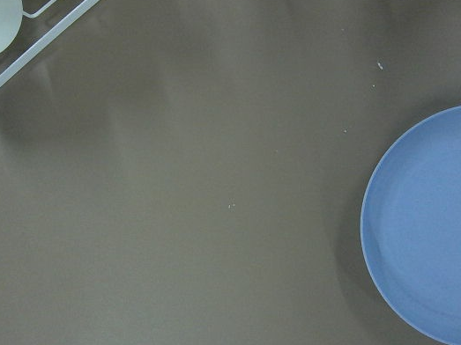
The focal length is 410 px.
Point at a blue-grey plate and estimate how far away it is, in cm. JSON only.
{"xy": [440, 212], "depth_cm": 39.6}
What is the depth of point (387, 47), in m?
0.402
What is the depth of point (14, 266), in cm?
42.9
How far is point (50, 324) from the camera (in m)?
0.427
